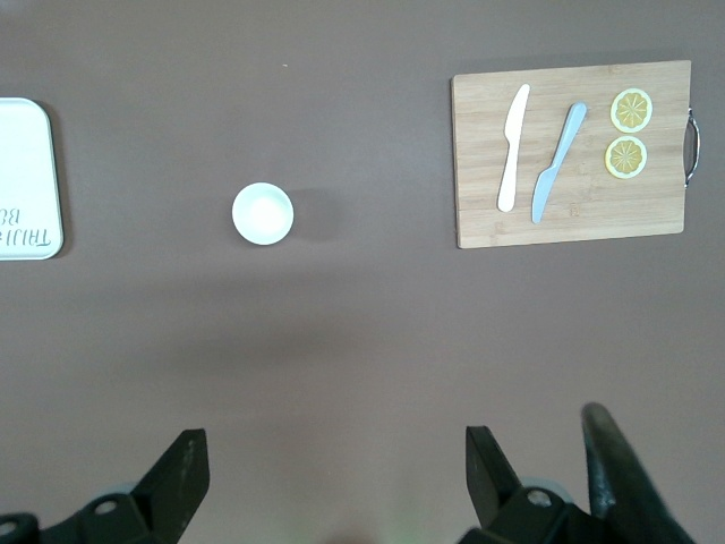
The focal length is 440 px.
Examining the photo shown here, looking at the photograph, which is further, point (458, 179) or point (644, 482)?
point (458, 179)

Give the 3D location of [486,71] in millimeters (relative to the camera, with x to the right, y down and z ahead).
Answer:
(169, -282, 608)

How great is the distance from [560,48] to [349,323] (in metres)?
0.490

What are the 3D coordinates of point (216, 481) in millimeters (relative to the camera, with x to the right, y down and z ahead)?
(-234, 327, 687)

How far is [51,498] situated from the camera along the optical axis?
2.246 ft

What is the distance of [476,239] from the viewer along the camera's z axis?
2.068ft

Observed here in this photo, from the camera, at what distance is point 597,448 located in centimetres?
17.4

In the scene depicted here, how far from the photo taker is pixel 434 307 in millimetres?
654

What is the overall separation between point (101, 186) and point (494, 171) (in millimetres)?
558

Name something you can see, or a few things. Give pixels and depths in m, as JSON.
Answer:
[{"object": "cream bear tray", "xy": [23, 171], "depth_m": 0.611}, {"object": "bamboo cutting board", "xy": [573, 154], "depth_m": 0.615}]

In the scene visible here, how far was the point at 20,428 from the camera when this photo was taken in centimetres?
66.7

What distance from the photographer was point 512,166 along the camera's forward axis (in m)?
0.612

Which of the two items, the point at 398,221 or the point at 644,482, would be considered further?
the point at 398,221

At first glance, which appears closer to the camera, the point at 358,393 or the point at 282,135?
the point at 282,135

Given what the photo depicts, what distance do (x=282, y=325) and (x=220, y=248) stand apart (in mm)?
145

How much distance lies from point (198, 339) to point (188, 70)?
0.382 meters

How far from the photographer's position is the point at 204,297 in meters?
0.645

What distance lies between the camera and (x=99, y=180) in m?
0.618
